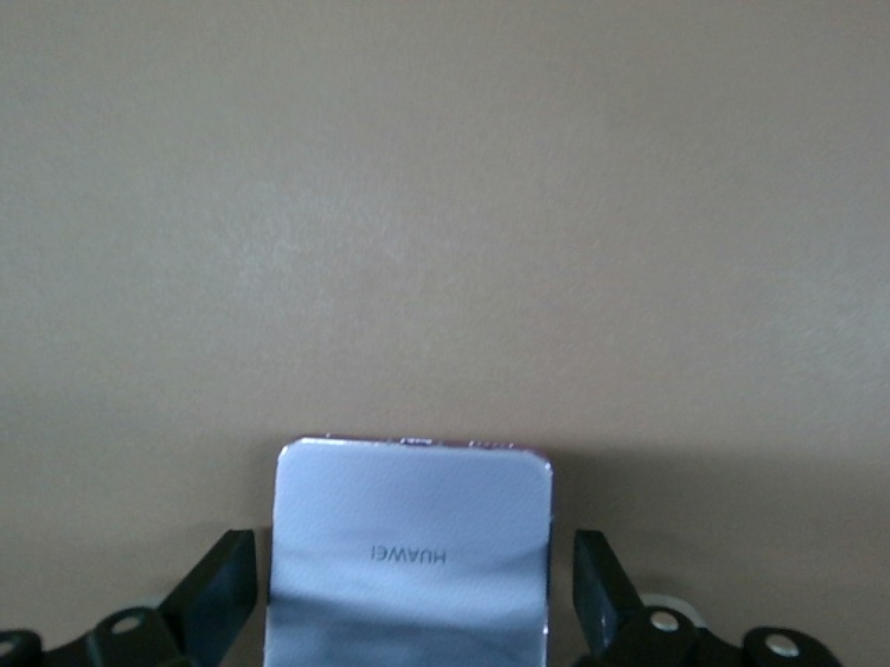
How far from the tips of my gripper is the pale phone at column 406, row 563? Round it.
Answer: Roughly 3cm
